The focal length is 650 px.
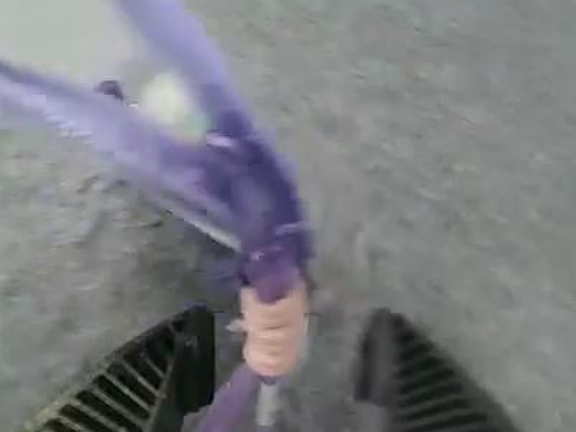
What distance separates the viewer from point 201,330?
117 mm

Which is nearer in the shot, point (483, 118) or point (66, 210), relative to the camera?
point (66, 210)

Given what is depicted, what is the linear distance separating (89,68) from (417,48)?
206 mm

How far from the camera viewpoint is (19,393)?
0.880ft

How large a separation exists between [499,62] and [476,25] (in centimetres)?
3.9

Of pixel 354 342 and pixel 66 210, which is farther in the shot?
pixel 66 210

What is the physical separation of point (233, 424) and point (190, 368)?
16.2 cm

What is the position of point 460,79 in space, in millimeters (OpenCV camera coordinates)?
(105, -84, 398)

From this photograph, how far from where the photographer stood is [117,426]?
92mm

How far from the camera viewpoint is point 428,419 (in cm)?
9.4

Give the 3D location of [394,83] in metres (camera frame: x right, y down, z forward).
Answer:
(0.065, -0.080, 0.394)

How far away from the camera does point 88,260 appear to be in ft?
1.013

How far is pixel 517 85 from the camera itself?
15.62 inches

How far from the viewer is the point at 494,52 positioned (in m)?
0.415

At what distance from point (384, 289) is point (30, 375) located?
0.160 metres

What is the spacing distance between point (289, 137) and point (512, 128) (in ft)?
0.418

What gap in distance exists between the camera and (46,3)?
43.0 centimetres

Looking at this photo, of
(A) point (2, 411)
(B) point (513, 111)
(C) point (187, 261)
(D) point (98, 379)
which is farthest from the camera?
(B) point (513, 111)

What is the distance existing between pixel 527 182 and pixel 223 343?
184mm

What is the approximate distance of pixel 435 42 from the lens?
419 mm

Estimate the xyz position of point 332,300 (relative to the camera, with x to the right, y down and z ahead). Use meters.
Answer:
(0.020, 0.039, 0.300)

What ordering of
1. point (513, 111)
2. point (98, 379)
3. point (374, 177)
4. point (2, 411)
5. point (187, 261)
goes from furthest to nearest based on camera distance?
point (513, 111) → point (374, 177) → point (187, 261) → point (2, 411) → point (98, 379)

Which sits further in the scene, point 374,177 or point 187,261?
point 374,177
